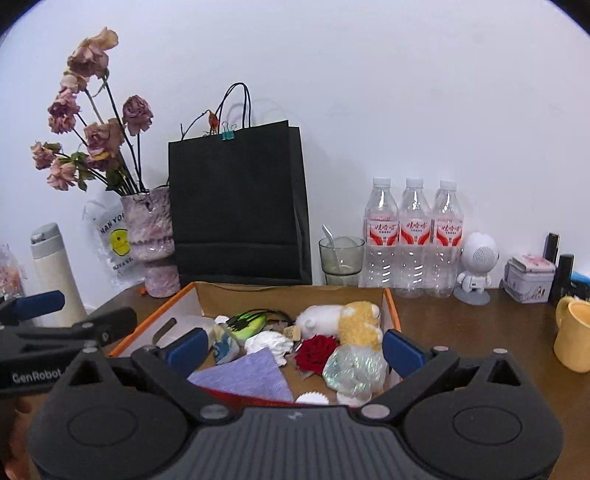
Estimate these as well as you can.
Query: Which of pixel (x=139, y=304) and pixel (x=335, y=292) is the camera farther from?
Result: Pixel (x=139, y=304).
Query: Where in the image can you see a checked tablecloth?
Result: I don't see a checked tablecloth.
Query: Of pixel (x=417, y=115) and pixel (x=78, y=282), is the latter farther from the camera? Return a boolean.
Result: True
Query: Where in the image can you see a black paper bag?
Result: (x=236, y=207)
